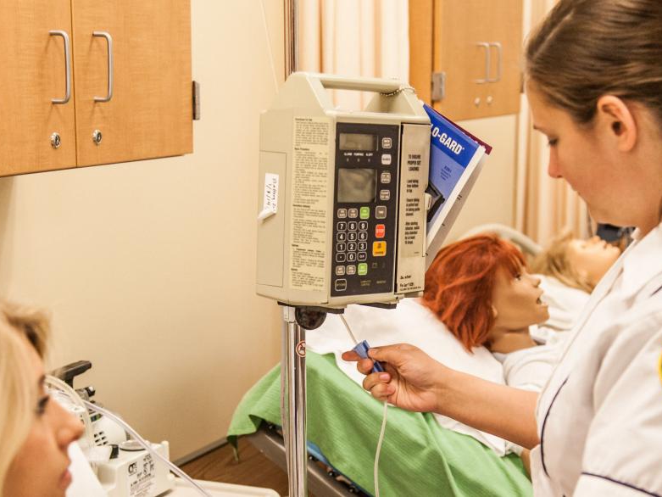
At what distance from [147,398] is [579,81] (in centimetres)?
169

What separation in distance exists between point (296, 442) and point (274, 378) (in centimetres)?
101

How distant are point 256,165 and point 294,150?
1.50 meters

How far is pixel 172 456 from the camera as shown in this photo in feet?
8.69

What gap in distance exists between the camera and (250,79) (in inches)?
103

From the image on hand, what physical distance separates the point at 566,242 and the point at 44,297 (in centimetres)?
190

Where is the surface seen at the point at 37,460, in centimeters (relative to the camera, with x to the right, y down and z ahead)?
(-33, 24, 113)

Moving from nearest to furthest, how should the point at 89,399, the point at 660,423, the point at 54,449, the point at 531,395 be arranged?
the point at 660,423 → the point at 54,449 → the point at 531,395 → the point at 89,399

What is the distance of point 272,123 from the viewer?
4.06ft

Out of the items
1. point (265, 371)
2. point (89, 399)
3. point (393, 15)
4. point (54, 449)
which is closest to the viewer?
point (54, 449)

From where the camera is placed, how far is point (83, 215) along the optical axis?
2260 mm

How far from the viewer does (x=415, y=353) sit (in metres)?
1.51

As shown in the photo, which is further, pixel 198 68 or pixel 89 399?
pixel 198 68

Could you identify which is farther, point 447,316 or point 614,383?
point 447,316

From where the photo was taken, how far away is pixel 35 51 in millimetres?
1524

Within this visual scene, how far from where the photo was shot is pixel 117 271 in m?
2.36

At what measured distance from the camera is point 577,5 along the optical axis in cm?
112

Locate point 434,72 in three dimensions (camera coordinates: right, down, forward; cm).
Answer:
(27, -45, 247)

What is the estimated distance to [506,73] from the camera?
2.79 meters

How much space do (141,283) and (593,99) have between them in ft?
5.16

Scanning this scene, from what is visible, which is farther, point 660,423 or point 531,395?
point 531,395

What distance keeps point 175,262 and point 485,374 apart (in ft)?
2.79

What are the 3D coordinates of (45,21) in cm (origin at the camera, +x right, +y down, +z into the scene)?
(-44, -35, 153)
